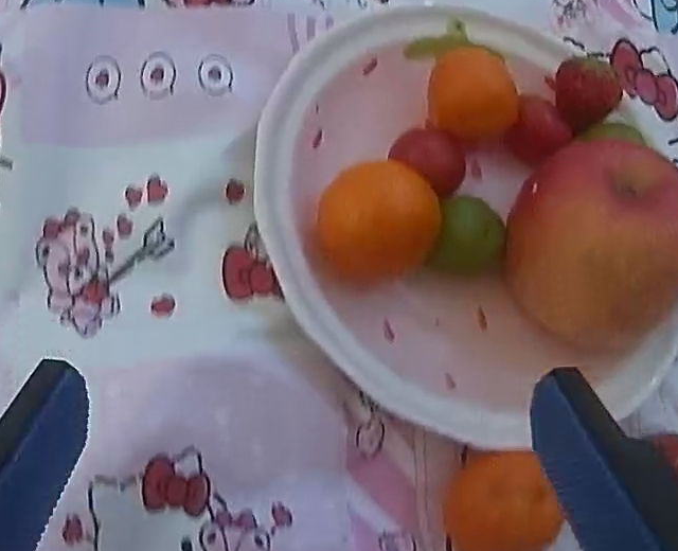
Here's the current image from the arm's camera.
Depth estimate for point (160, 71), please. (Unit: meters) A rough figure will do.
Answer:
0.24 m, roughly.
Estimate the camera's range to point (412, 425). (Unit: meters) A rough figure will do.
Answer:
Depth: 0.23 m.
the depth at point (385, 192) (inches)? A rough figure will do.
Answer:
It's about 9 in away.
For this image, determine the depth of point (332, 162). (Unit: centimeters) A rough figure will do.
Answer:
It's about 26 cm away.
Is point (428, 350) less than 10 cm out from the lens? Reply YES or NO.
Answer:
NO
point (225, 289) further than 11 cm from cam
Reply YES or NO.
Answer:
YES
